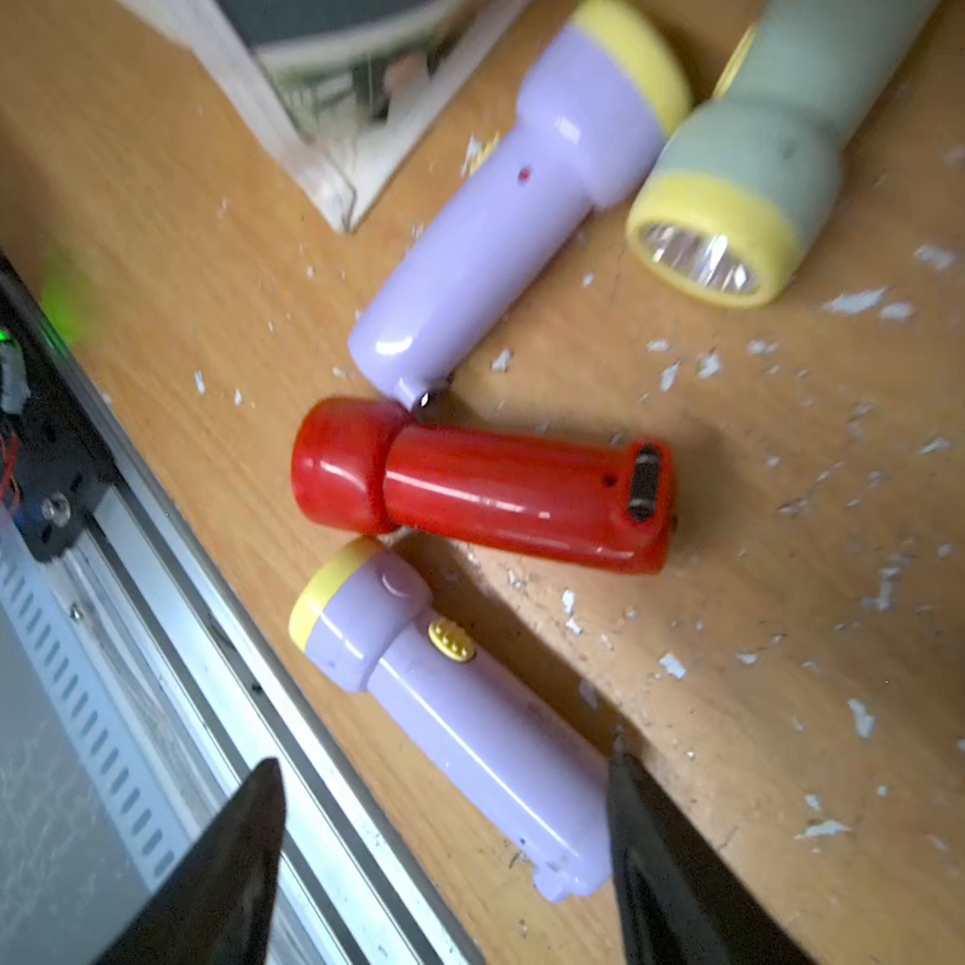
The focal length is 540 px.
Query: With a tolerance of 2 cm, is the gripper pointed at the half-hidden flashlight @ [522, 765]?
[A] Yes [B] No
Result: B
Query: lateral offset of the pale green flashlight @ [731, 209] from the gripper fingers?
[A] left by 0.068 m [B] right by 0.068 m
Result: B
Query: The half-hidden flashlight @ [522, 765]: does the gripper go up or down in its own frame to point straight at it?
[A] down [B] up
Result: A
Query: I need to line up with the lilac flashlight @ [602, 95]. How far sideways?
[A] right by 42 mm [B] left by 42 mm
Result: A
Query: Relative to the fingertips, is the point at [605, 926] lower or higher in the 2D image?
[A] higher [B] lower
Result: B
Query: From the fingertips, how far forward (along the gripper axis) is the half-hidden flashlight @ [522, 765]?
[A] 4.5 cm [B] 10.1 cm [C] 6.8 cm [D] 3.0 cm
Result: A
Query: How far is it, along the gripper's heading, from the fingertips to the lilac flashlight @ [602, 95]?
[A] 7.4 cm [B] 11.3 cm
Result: B
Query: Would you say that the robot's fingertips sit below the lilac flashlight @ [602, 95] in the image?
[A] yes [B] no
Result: A
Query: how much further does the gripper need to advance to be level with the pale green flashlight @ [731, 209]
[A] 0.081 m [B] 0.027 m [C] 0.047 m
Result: A
